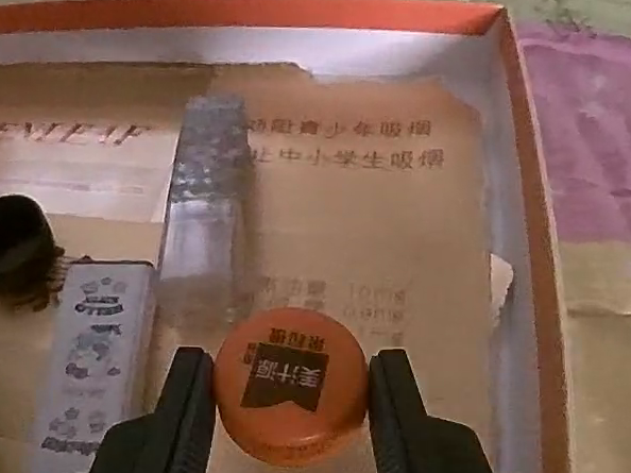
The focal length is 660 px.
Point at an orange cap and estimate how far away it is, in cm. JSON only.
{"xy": [287, 373], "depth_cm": 11.7}
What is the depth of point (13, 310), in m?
0.18
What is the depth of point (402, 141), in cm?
21.4
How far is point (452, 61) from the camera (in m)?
0.23
